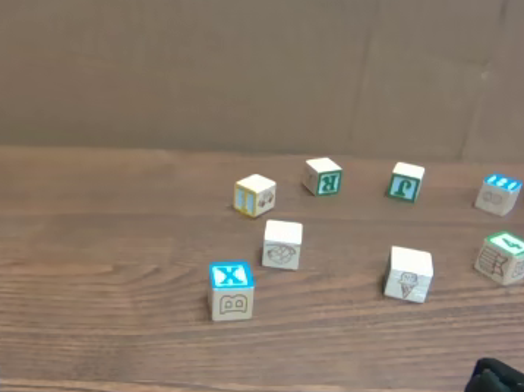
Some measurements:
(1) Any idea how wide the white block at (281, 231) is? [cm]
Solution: 3.0 cm
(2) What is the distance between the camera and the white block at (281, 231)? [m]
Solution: 0.399 m
